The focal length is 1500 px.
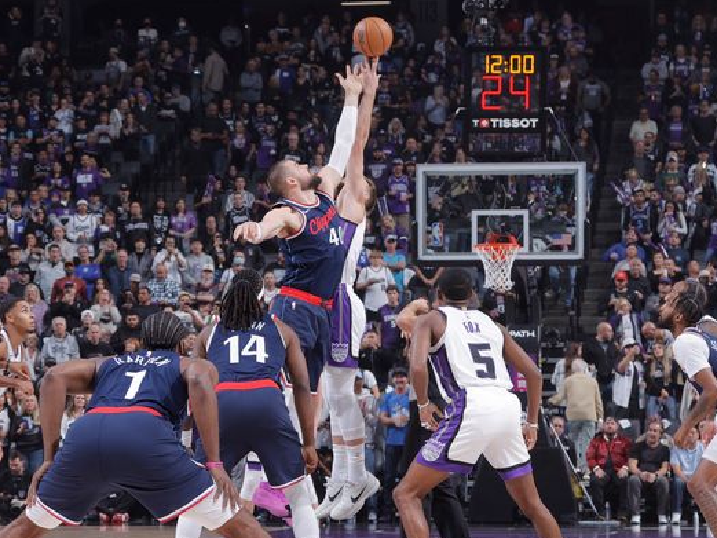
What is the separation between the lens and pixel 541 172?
17.2 m

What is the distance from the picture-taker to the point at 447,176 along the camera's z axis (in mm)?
17482

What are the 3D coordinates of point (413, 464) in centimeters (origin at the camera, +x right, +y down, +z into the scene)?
(32, 114, 880)

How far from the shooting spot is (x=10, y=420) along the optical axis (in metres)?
17.8

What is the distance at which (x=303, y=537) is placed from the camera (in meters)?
8.57

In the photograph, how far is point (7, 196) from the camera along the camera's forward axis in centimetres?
2245

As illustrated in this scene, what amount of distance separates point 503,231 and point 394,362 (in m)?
2.38

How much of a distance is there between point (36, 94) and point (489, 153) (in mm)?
10715

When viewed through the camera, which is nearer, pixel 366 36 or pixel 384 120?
pixel 366 36

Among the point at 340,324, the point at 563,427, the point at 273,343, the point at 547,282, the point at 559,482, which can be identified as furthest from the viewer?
the point at 547,282

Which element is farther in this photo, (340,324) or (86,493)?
(340,324)

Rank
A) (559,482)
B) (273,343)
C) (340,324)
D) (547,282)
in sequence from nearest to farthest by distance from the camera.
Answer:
(273,343) → (340,324) → (559,482) → (547,282)

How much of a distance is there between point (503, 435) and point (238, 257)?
11.9 m

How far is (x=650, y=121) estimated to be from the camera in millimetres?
23401

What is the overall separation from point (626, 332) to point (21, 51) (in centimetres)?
1339

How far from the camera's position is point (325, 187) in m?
9.60

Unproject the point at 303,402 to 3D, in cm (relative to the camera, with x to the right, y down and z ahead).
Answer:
(-31, 74, 834)

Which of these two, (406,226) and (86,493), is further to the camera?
(406,226)

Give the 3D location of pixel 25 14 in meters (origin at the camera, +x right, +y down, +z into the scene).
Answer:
(-6.52, -4.99, 29.32)

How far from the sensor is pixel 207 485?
281 inches

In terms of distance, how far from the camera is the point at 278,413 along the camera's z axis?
8473 millimetres

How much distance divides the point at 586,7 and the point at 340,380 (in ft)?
63.7

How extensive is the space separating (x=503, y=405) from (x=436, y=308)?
0.72 metres
